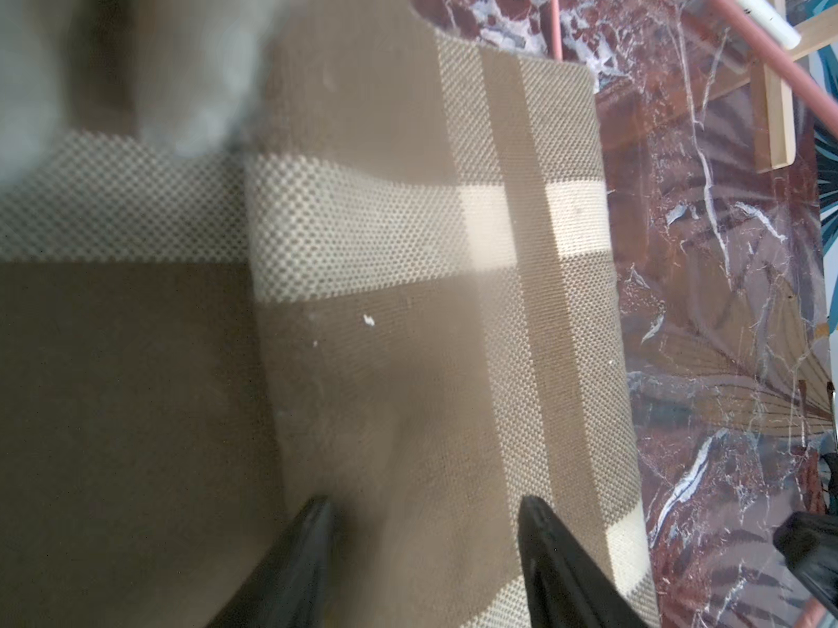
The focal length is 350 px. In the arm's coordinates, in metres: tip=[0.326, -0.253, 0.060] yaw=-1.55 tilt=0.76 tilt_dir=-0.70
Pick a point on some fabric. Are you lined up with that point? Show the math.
Fabric: at (139, 426)
Where the gripper would land if lowered straight down: (394, 489)
Gap right in the picture: about -0.066 m
Gap up in the picture: about 0.022 m
Picture right, in the arm's axes = (cos(yaw), sin(yaw)) = (cos(-1.55), sin(-1.55)) = (0.021, -1.000)
Picture up, in the arm's axes = (-sin(yaw), cos(yaw)) = (1.000, 0.021)
Move = gap right * picture right + gap up * picture up = -0.066 * (0.021, -1.000) + 0.022 * (1.000, 0.021) = (0.021, 0.066) m
New position = tip + move = (0.326, -0.253) + (0.021, 0.066) = (0.347, -0.187) m
Distance to move = sqrt(0.021^2 + 0.066^2) = 0.069 m
Lined up (within 0.02 m)? 0.069 >= 0.02, so no
